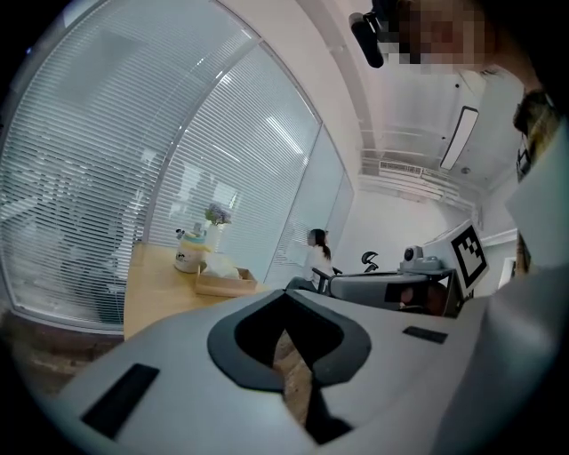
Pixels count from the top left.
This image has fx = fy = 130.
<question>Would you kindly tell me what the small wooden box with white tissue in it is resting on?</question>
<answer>On the light wooden table.</answer>
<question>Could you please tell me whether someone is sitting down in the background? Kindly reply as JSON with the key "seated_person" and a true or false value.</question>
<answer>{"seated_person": true}</answer>
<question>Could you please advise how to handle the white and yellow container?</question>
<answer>Please grip it gently around its sides and keep it upright while moving it.</answer>
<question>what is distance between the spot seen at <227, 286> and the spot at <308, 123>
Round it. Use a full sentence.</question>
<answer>Taking depth into account, the spot seen at <227, 286> and the spot at <308, 123> are 58 in apart.</answer>
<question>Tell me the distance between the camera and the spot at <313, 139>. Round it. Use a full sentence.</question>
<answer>Judging by eye, the spot at <313, 139> is 49 in from the camera.</answer>
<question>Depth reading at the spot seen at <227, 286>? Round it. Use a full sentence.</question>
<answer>The spot seen at <227, 286> lies at roughly 17 in from the camera.</answer>
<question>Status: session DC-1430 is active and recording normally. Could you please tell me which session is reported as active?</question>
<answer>The active session is DC-1430.</answer>
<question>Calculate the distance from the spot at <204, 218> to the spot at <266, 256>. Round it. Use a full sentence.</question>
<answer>Taking depth into account, the spot at <204, 218> and the spot at <266, 256> are 26 in apart.</answer>
